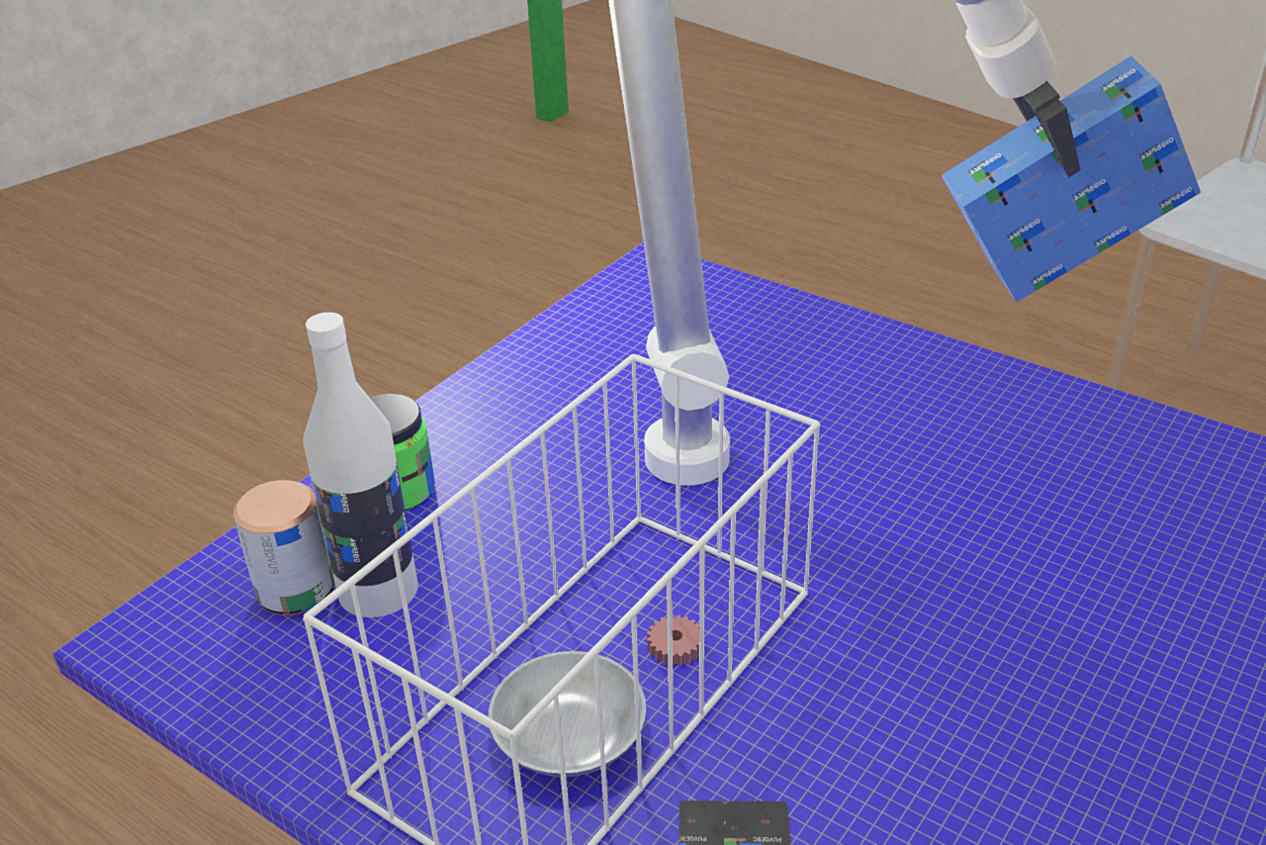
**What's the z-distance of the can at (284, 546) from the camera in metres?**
1.15 m

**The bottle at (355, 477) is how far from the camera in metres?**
1.10 m

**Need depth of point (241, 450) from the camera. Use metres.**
2.70 m

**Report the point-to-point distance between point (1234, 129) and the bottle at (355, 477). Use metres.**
3.11 m

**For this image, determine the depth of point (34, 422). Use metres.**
2.81 m

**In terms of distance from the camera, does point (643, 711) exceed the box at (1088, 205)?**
Nope

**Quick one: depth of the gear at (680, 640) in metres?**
1.14 m

